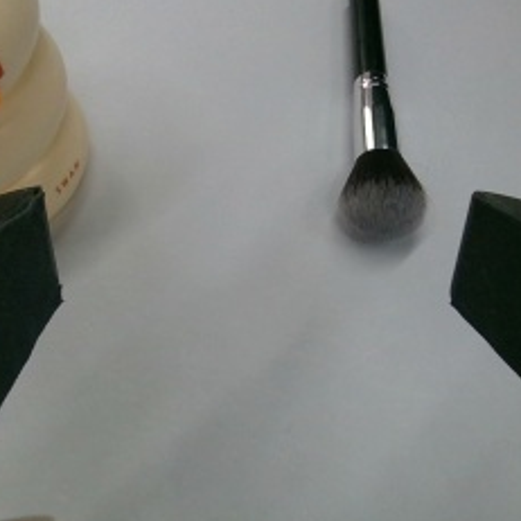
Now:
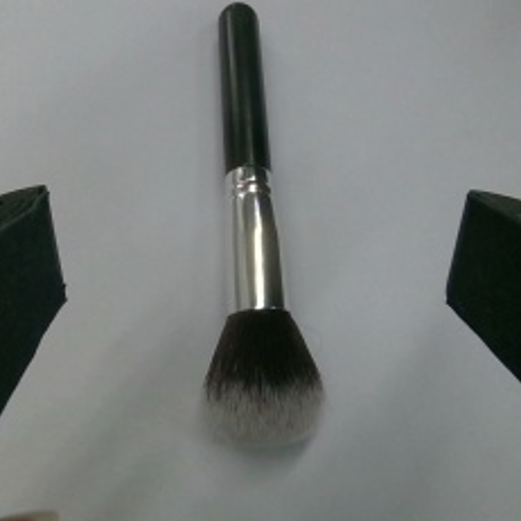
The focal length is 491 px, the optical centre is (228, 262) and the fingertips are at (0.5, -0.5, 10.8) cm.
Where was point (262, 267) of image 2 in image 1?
[382, 126]
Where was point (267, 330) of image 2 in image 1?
[389, 157]
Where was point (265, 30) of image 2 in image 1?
[382, 0]
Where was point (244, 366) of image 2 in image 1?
[374, 172]
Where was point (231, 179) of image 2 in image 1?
[359, 80]
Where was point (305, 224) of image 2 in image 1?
[409, 118]
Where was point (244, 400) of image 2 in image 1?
[374, 189]
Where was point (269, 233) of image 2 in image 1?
[387, 109]
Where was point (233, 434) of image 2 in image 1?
[364, 216]
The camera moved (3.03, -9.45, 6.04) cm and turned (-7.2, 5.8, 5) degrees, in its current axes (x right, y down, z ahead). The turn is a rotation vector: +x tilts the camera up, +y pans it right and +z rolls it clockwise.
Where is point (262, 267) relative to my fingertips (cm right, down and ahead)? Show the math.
Same point in image 1: (382, 126)
Lens distortion: small
Without the rotation = (382, 126) rotated by (7.2, -5.8, -5) degrees = (319, 50)
Parallax in y = 50 - 267 = -217 px
Pixels from centre = 50 - 262 = -212 px
Depth = (focal length * move down - pixels from centre * move ahead) / parallax = (491 * (-9.45) - (-212) * 6.04) / (-217) = (-4639.95 - (-1280.48)) / (-217) = -3359.47 / (-217) = 15.5 cm
Right of the camera = (x - centre x) * depth / focal length = (262 - 228) * 15.5 / 491 = 1.1 cm
Down from the camera = (y - centre y) * depth / focal length = (267 - 262) * 15.5 / 491 = 0.2 cm
From the fingertips = (right, down, depth) - fingertips = (1.1, 0.2, 15.5) - (0.5, -0.5, 10.8) = (0.6, 0.7, 4.7) cm
Between the fingers? no
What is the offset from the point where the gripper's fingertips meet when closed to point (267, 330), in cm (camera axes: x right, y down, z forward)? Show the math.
Same point in image 1: (389, 157)
Lens distortion: small
Without the rotation = (389, 157) rotated by (7.2, -5.8, -5) degrees = (328, 82)
Parallax in y = 82 - 330 = -248 px
Pixels from centre = 82 - 262 = -180 px
Depth = (focal length * move down - pixels from centre * move ahead) / parallax = (491 * (-9.45) - (-180) * 6.04) / (-248) = (-4639.95 - (-1087.2)) / (-248) = -3552.75 / (-248) = 14.3 cm
Right of the camera = (x - centre x) * depth / focal length = (267 - 228) * 14.3 / 491 = 1.1 cm
Down from the camera = (y - centre y) * depth / focal length = (330 - 262) * 14.3 / 491 = 2.0 cm
From the fingertips = (right, down, depth) - fingertips = (1.1, 2.0, 14.3) - (0.5, -0.5, 10.8) = (0.6, 2.5, 3.5) cm
Between the fingers? no
